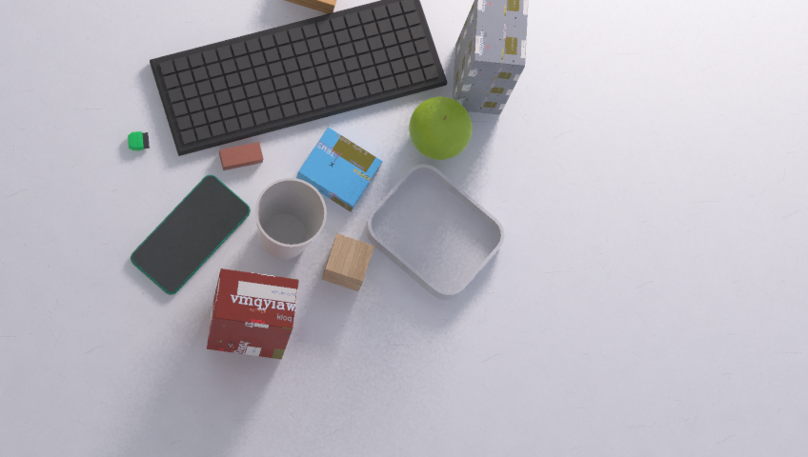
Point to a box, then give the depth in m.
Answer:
(339,168), 3.348 m

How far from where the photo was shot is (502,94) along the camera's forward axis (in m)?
3.347

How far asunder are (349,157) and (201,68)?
8.65 inches

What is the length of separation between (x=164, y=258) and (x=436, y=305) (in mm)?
346

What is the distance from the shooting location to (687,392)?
3353mm

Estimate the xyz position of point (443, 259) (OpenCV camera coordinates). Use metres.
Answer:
(0.050, 0.039, 3.357)

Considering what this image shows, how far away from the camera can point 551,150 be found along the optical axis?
11.215 feet

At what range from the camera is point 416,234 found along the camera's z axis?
3.361 m

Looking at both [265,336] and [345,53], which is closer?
[265,336]

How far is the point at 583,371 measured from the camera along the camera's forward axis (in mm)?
3343

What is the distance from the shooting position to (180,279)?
10.831ft

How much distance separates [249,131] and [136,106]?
146mm

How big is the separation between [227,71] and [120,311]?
33.8cm

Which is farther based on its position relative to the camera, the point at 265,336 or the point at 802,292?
the point at 802,292

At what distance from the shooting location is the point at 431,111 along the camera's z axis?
3.337 m

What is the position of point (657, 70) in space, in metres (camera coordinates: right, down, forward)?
(0.331, -0.205, 3.467)

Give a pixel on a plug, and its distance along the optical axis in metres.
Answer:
[138,141], 3.340 metres

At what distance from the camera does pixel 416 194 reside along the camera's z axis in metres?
3.376
